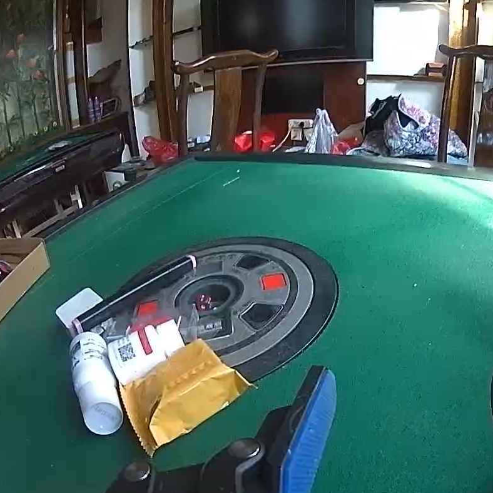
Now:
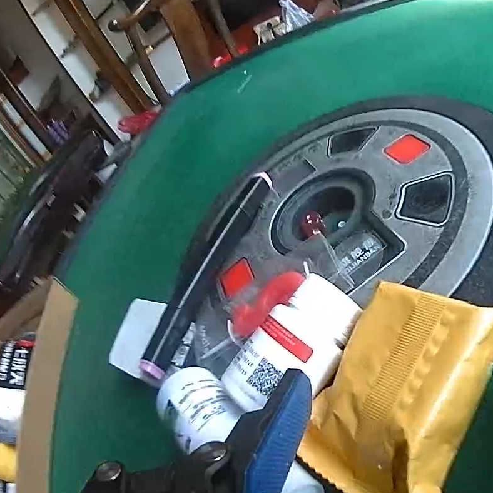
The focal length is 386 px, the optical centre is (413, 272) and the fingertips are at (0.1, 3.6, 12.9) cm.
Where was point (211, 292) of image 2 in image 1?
[129, 308]
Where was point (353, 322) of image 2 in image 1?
[177, 350]
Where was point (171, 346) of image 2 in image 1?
[93, 322]
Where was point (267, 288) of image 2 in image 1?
[155, 319]
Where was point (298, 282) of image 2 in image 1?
[166, 321]
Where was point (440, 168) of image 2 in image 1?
[279, 300]
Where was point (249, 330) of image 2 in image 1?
[133, 331]
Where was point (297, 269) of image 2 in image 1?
[175, 317]
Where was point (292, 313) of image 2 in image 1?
[154, 332]
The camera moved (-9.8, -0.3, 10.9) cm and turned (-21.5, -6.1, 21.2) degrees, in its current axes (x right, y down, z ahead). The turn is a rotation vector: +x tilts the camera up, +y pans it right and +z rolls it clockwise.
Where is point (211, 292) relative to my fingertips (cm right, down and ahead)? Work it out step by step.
Same point in image 1: (129, 308)
Lens distortion: too large to triangulate
Depth by eye ~ 19.6 cm
Right of the camera ~ -11.4 cm
Down from the camera ~ 1.1 cm
Offset = (right, down, depth) - fingertips = (-11.4, 1.1, 19.6) - (0.1, 3.6, 12.9) = (-11.5, -2.5, 6.7) cm
Between the fingers? no
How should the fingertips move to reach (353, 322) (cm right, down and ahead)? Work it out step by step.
Same point in image 1: (177, 350)
Lens distortion: too large to triangulate
Depth by eye ~ 13.8 cm
Right of the camera = (x - centre x) * depth / focal length = (353 - 413) * 13.8 / 386 = -2.1 cm
Down from the camera = (y - centre y) * depth / focal length = (322 - 272) * 13.8 / 386 = 1.8 cm
Offset = (right, down, depth) - fingertips = (-2.1, 1.8, 13.8) - (0.1, 3.6, 12.9) = (-2.2, -1.8, 0.9) cm
Between the fingers? maybe
